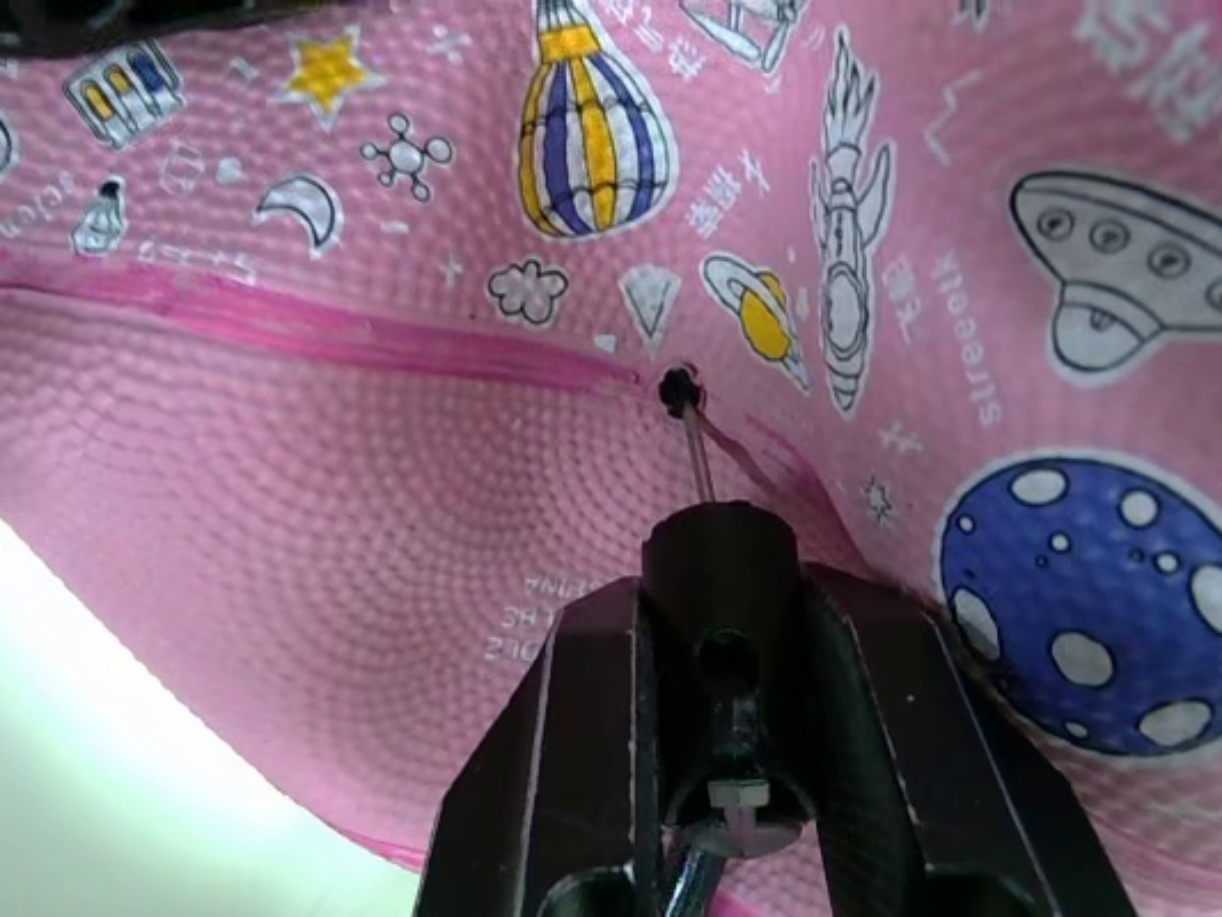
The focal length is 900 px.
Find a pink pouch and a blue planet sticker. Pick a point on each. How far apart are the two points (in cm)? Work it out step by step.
Pink pouch: at (296, 319), depth ≈ 8.8 cm
Blue planet sticker: at (1106, 606), depth ≈ 6.5 cm
Gap across the image ≈ 7.3 cm
Depth gap = 8.8 − 6.5 = 2.3 cm
Straight-line distance = √(gap across the image² + depth gap²) = √(7.3² + 2.3²) = 7.7 cm
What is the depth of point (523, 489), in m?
0.108
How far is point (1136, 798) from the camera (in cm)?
7.1
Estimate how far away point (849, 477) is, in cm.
8.8
